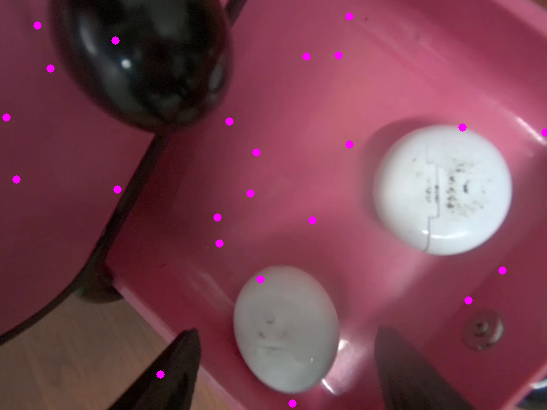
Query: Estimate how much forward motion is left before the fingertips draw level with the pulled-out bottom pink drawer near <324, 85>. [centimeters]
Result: 7.7
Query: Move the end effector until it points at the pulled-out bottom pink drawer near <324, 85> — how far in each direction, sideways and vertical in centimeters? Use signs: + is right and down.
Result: 1.8, -7.8
